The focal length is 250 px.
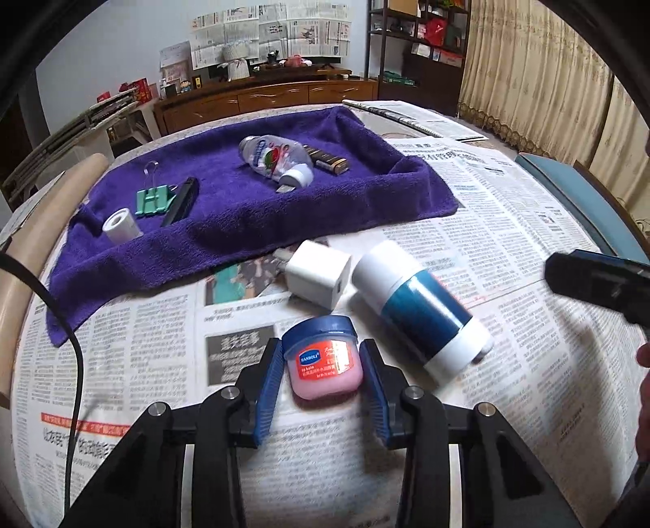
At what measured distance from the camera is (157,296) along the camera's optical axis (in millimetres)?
146

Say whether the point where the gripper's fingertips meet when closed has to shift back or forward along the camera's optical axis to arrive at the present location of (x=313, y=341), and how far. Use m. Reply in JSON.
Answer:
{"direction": "back", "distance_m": 0.021}

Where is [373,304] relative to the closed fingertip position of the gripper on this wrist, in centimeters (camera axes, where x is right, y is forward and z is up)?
(2.6, -1.0, 2.4)

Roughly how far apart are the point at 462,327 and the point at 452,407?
0.040 m

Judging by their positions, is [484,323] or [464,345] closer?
[464,345]

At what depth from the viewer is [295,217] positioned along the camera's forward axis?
6.23 inches

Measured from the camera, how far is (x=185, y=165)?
258 millimetres

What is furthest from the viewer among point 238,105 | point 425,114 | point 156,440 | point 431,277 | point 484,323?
point 238,105

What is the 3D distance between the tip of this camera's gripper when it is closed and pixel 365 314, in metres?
0.032

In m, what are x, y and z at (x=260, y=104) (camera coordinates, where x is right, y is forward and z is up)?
(-0.474, 1.552, 1.397)

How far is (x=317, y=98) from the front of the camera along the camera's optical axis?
1.623 metres

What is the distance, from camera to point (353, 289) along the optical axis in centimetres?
15.1

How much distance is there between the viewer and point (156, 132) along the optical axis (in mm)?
1380

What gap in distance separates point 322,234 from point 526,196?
302 mm

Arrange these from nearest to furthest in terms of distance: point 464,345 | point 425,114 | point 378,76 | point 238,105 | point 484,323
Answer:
point 464,345
point 484,323
point 425,114
point 238,105
point 378,76

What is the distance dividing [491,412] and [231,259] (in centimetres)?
16.2

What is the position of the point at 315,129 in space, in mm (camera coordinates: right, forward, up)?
(-8, 289, 205)

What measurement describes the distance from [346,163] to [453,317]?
18.8cm

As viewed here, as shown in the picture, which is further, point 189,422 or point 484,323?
point 484,323

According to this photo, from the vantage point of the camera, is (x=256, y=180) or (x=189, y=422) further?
(x=256, y=180)

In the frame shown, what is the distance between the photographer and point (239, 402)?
2.81 inches

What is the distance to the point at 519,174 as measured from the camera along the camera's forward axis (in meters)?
0.287

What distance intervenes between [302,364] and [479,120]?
114.89 inches

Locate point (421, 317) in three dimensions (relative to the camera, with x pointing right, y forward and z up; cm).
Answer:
(4.4, 10.3, -1.5)

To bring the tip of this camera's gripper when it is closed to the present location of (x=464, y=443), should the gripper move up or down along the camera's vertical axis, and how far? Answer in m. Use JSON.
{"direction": "down", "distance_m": 0.018}

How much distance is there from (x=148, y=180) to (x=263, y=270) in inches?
9.17

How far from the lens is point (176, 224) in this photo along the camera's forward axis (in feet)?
0.449
